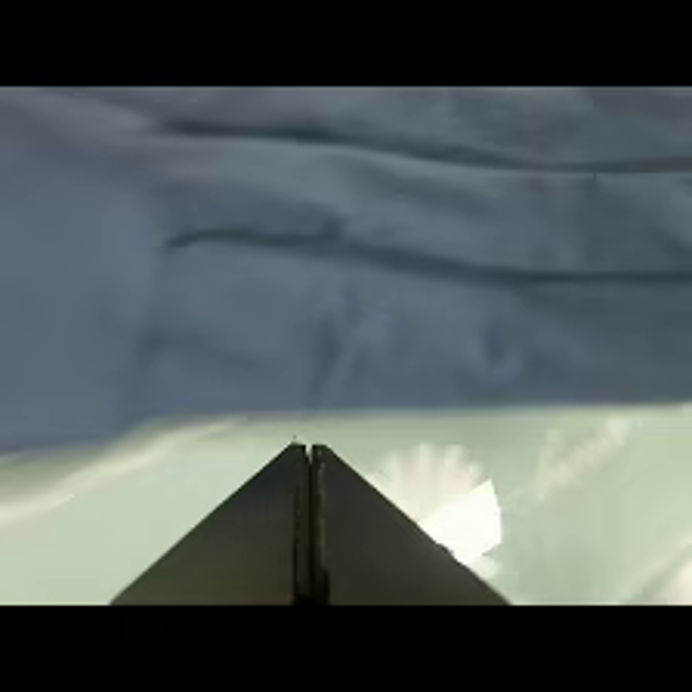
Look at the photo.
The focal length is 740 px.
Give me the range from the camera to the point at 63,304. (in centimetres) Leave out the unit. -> 28.5
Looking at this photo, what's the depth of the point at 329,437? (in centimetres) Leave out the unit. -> 35.5
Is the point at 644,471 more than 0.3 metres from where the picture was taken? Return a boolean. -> True
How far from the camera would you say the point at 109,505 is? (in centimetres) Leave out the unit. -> 29.3
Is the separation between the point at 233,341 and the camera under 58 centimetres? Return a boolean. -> True
